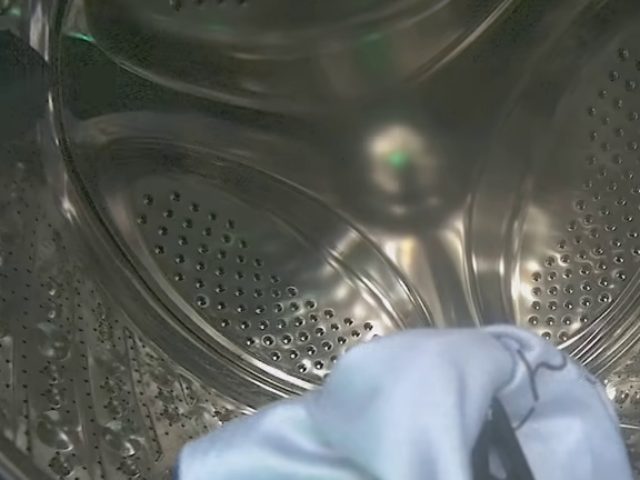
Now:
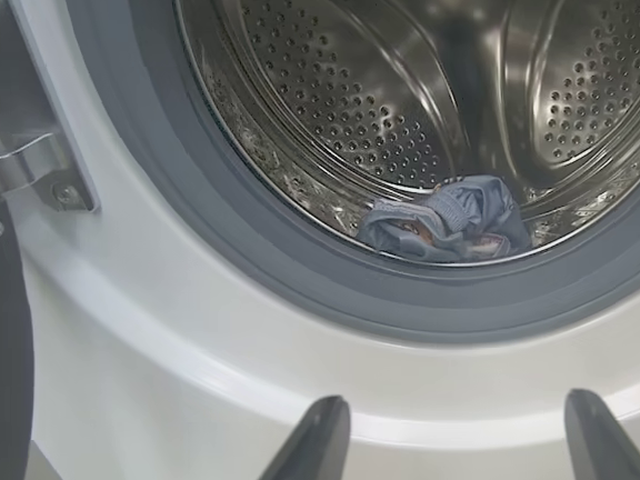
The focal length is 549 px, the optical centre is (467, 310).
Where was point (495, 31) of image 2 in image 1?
[455, 218]
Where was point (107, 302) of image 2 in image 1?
out of view
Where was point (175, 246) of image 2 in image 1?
out of view
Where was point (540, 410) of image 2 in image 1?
out of view
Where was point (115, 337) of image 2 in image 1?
out of view
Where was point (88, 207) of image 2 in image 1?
out of view
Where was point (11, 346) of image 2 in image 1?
out of view
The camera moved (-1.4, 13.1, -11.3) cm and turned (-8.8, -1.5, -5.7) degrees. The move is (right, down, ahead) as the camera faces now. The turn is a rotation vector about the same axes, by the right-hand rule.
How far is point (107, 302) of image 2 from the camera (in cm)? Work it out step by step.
Same point in image 1: out of view, so can't triangulate
Estimated depth ≈ 30.6 cm
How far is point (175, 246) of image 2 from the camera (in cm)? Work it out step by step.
Same point in image 1: out of view, so can't triangulate
Estimated depth ≈ 29.6 cm
